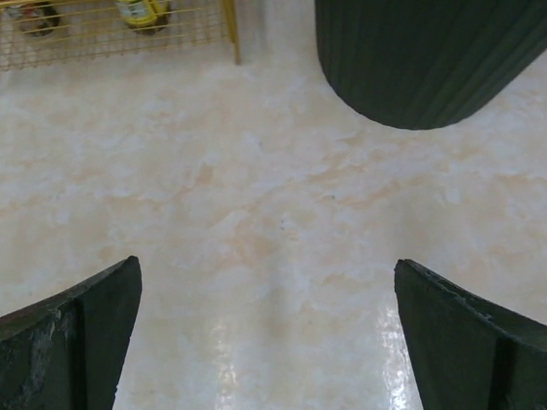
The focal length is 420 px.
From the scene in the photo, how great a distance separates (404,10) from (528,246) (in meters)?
0.232

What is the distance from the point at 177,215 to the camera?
37.9cm

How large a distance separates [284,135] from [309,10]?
14.0 centimetres

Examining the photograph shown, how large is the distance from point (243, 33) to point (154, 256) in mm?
236

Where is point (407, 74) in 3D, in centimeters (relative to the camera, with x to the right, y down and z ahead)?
(9.7, -9.4, 30.4)

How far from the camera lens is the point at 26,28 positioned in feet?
1.199

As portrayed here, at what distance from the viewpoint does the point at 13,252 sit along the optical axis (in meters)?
0.378

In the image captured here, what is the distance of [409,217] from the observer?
36.7 cm

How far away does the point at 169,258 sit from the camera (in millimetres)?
369

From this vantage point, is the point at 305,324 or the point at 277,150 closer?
the point at 305,324

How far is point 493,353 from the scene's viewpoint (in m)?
0.082

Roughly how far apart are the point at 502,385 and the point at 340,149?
0.321 m

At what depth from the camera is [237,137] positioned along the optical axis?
0.396 meters

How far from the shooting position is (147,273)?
366 mm

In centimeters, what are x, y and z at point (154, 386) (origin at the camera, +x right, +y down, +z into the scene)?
(-9.6, 14.7, 34.1)

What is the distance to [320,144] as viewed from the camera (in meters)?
0.390

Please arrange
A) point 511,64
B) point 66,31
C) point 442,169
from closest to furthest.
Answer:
point 511,64 → point 442,169 → point 66,31

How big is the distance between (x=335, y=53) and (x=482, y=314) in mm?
290

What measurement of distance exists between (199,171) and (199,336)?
14.5cm

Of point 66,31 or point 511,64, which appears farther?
point 66,31

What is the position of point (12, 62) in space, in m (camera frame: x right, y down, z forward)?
(-0.267, -0.146, 0.432)

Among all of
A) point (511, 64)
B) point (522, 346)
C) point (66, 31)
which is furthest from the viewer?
point (66, 31)
